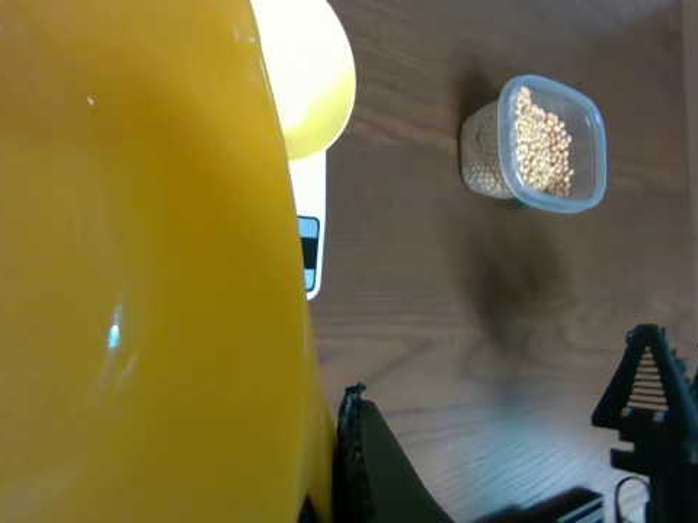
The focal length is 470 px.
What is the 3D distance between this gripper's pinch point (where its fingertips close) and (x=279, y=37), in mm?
278

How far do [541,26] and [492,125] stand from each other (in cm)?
23.4

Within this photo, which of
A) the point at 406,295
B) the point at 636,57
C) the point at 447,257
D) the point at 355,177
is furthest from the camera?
the point at 636,57

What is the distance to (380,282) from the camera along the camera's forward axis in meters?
0.41

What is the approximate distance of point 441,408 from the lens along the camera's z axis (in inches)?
17.50

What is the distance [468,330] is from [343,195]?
0.628 feet

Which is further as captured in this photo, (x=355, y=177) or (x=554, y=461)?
(x=554, y=461)

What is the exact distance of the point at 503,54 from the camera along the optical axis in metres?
0.52

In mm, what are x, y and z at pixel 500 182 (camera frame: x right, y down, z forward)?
(137, -71, 430)

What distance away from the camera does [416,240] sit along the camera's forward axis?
434mm

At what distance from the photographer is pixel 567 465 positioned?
56.0cm

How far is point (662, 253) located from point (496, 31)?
44.9cm

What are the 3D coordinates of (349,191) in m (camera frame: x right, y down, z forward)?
(0.000, -0.058, 0.392)

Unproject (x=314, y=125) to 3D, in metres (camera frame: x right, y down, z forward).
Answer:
(-0.022, -0.087, 0.302)

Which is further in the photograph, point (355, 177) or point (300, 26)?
point (355, 177)

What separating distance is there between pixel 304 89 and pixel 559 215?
0.38 m

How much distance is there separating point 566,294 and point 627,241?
0.565 ft

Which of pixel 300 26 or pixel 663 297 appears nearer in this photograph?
pixel 300 26

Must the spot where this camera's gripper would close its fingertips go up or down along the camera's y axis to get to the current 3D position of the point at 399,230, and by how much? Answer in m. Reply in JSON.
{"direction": "up", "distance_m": 0.062}

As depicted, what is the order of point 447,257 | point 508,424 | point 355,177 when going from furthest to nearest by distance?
point 508,424, point 447,257, point 355,177

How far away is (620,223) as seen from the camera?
658mm

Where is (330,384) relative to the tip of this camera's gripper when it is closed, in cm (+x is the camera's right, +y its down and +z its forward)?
(-1.1, 6.4, 28.0)

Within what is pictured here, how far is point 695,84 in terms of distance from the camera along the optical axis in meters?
0.80

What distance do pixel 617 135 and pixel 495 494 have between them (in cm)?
50.4

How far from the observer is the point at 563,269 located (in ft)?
1.87

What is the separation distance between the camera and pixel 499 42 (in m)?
0.52

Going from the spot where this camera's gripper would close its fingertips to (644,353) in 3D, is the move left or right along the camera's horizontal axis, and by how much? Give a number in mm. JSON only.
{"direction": "right", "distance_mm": 209}
